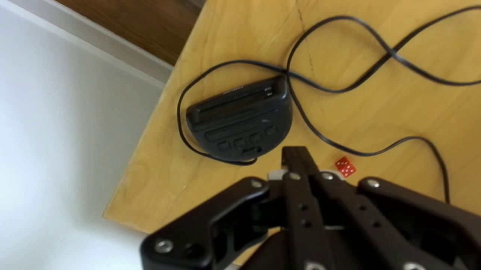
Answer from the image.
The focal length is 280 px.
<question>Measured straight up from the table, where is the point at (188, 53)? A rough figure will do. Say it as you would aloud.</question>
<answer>Zero centimetres</answer>
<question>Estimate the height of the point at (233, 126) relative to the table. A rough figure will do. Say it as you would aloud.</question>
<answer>Four centimetres</answer>
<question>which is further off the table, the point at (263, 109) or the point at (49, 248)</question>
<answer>The point at (263, 109)</answer>
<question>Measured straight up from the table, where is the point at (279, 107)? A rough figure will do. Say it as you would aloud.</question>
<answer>Four centimetres</answer>
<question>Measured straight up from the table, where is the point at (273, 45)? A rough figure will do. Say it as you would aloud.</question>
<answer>Zero centimetres</answer>
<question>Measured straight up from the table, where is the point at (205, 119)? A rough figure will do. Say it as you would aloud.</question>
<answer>Four centimetres</answer>
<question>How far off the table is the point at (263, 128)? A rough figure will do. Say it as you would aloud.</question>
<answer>Four centimetres</answer>
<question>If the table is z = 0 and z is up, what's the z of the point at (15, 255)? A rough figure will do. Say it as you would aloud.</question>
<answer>Four centimetres</answer>
